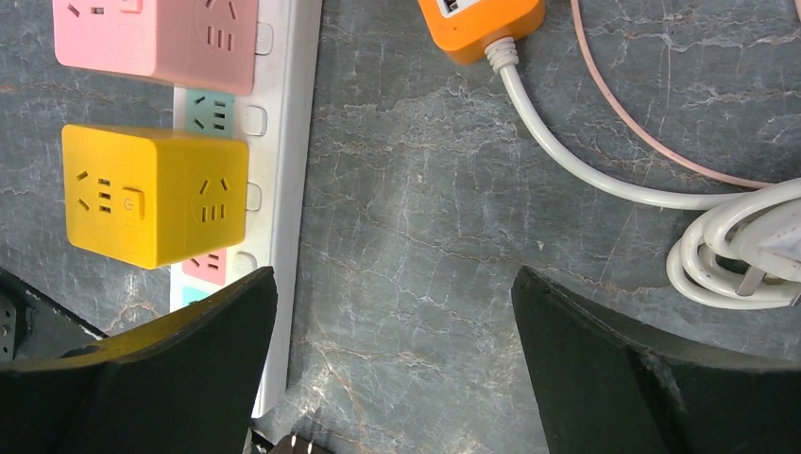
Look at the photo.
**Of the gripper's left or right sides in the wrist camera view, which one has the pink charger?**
Left.

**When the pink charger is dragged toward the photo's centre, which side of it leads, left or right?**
Right.

